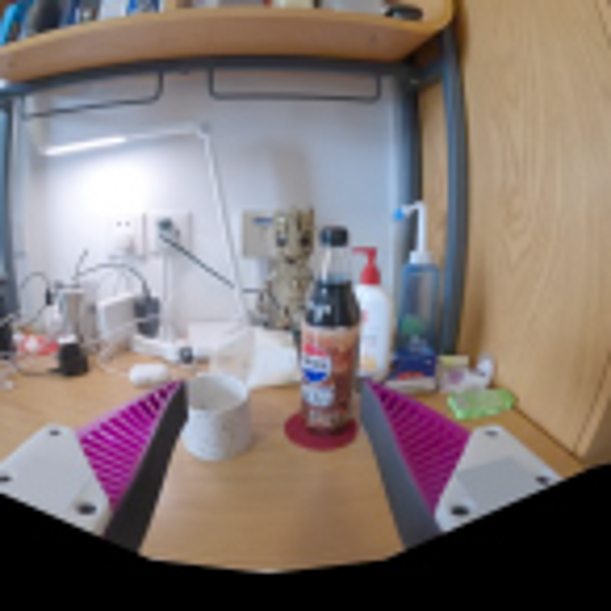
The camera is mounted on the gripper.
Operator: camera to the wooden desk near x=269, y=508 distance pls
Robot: Roughly 12.0in.
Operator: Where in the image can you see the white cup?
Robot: x=219, y=416
